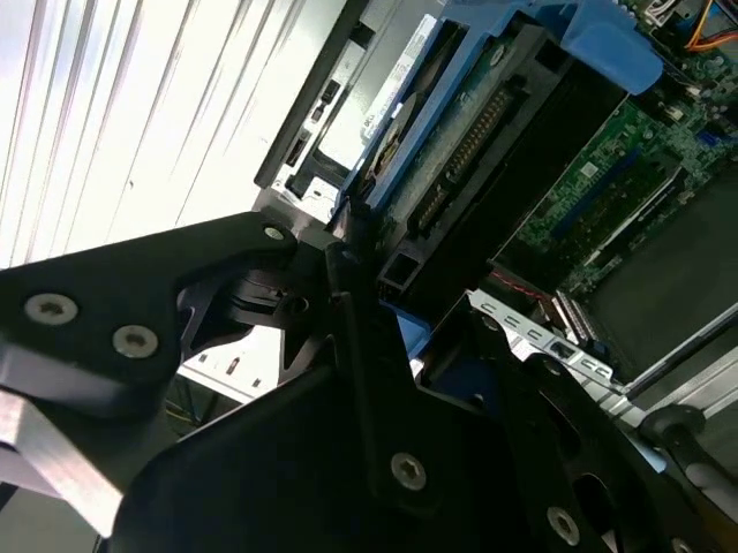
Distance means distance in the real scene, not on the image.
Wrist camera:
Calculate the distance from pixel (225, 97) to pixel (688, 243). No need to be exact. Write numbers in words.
eighteen inches
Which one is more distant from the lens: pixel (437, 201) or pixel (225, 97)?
pixel (225, 97)
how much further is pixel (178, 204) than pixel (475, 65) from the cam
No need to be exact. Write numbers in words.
fifteen inches
